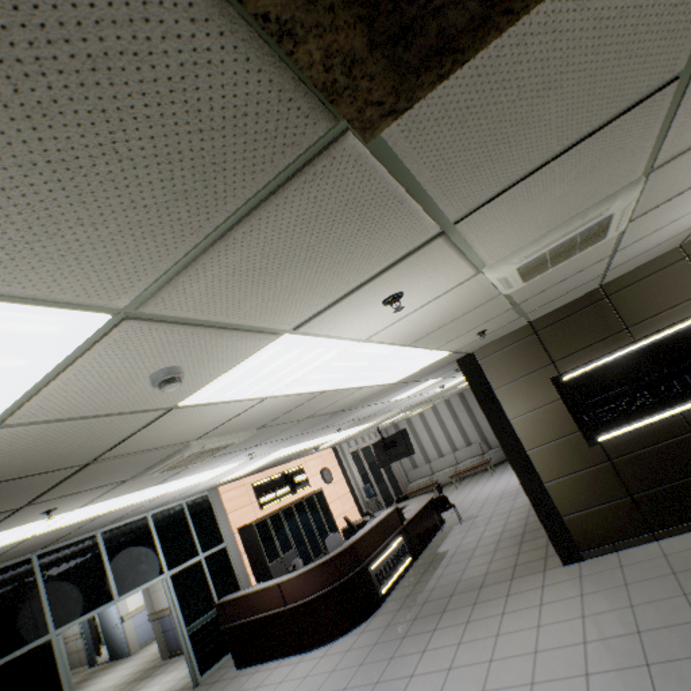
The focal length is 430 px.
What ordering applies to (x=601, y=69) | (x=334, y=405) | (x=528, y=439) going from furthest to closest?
1. (x=528, y=439)
2. (x=334, y=405)
3. (x=601, y=69)

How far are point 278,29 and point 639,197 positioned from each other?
9.92 ft

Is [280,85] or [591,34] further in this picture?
[591,34]

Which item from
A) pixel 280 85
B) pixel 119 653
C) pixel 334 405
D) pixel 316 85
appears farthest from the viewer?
pixel 119 653

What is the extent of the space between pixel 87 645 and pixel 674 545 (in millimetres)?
17025

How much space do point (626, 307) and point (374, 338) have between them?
14.6ft

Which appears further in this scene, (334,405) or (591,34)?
(334,405)

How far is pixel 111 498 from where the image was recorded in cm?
511

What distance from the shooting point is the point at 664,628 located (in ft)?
13.0

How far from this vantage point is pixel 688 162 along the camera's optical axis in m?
2.66

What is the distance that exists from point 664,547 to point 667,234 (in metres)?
3.82

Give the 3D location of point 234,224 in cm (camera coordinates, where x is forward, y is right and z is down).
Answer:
(133, -34, -37)

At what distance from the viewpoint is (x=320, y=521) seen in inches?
480

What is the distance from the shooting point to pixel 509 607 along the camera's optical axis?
18.4 feet

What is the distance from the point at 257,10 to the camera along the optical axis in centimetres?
69

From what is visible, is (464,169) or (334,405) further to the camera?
(334,405)

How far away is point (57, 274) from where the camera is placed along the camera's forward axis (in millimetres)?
1176

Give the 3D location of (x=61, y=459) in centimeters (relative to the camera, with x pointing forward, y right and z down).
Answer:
(277, -185, 75)

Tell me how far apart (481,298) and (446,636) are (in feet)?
15.2

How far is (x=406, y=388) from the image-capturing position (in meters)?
7.71

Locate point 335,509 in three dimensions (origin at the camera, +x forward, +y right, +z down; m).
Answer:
(13.99, -0.34, 5.37)

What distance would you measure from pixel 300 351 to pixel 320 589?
606cm

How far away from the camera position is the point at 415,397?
34.4 feet
